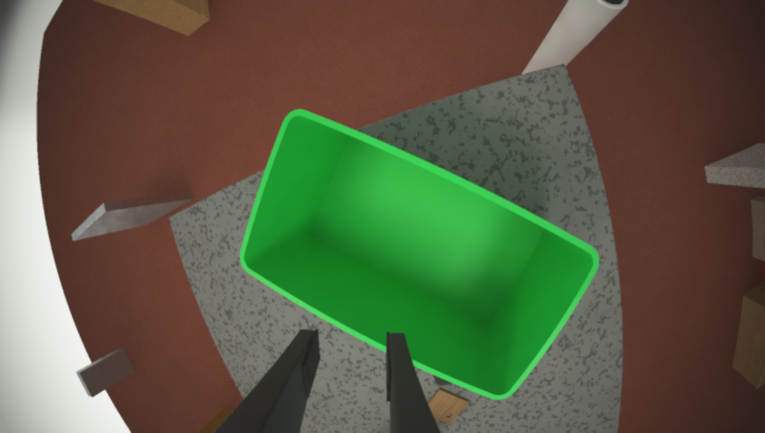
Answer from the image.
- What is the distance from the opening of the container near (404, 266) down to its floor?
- 191 mm
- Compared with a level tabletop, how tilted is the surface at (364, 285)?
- 90°
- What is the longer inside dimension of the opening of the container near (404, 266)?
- 337 mm
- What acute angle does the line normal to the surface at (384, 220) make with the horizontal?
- 90°
